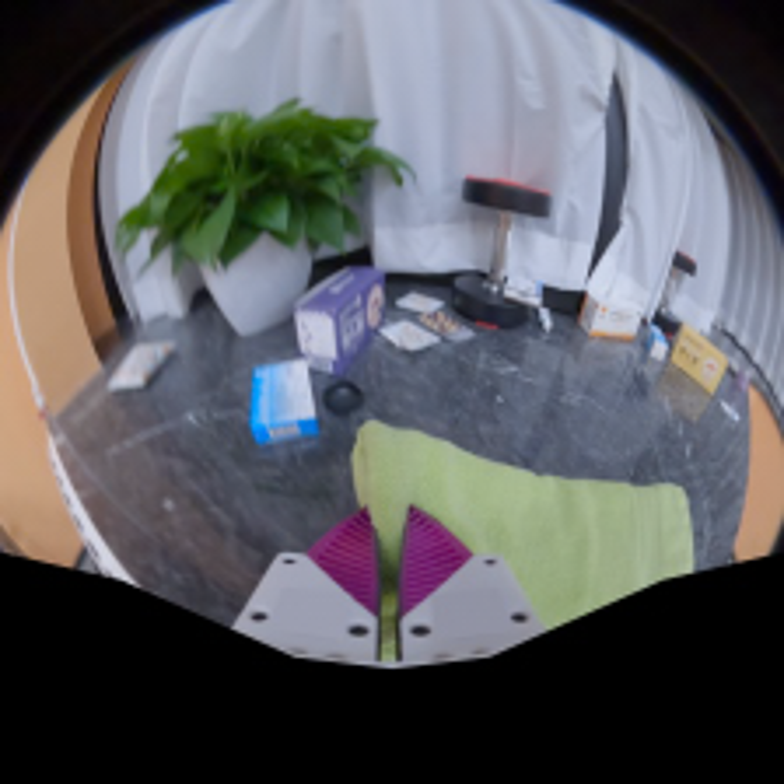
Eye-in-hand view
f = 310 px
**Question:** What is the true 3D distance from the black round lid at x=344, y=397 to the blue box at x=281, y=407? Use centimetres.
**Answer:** 7.7 centimetres

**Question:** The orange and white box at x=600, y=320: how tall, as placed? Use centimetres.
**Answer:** 6.8 centimetres

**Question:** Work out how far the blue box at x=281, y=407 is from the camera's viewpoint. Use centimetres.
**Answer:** 32.4 centimetres

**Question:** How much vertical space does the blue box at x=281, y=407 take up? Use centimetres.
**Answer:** 2.6 centimetres

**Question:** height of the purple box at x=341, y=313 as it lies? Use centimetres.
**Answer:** 9.4 centimetres

